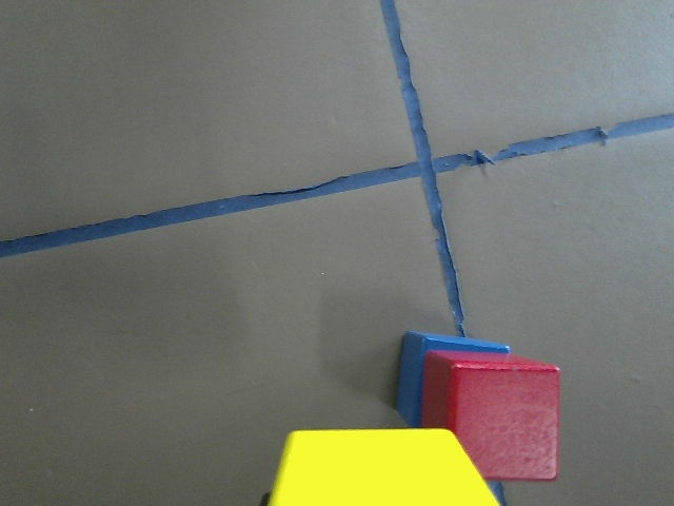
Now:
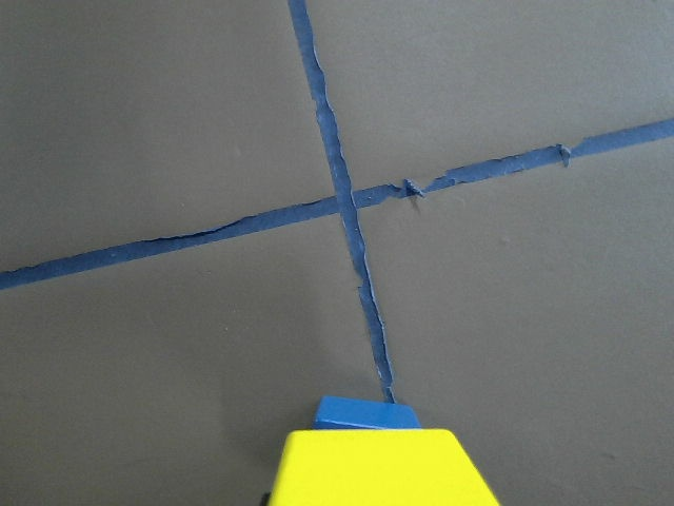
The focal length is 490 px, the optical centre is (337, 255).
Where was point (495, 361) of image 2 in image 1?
[547, 303]
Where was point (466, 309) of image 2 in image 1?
[524, 260]
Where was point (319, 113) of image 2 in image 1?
[404, 90]
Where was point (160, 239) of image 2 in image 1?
[265, 194]
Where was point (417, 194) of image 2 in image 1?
[487, 162]
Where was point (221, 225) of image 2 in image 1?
[319, 183]
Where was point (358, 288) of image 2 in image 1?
[436, 240]
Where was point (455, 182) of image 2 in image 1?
[517, 154]
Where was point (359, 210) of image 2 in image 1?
[437, 174]
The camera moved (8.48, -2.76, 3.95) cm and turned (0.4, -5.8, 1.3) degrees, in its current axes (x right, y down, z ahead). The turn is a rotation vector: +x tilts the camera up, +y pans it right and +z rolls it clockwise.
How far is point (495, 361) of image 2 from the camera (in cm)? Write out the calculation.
In image 1: (547, 303)
Lens distortion: small
Corrected for the turn = (547, 303) rotated by (-0.4, 5.8, -1.3) degrees = (610, 303)
Parallax in x = 610 - 495 = 115 px
Pixels from centre = 610 - 337 = 273 px
Depth = (focal length * move right - pixels from centre * move ahead) / parallax = (490 * 8.48 - 273 * 3.95) / 115 = (4155.2 - 1078.35) / 115 = 3076.85 / 115 = 26.8 cm
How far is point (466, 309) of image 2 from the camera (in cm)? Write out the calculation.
In image 1: (524, 260)
Lens distortion: small
Corrected for the turn = (524, 260) rotated by (-0.4, 5.8, -1.3) degrees = (583, 259)
Parallax in x = 583 - 466 = 117 px
Pixels from centre = 583 - 337 = 246 px
Depth = (focal length * move right - pixels from centre * move ahead) / parallax = (490 * 8.48 - 246 * 3.95) / 117 = (4155.2 - 971.7) / 117 = 3183.5 / 117 = 27.2 cm
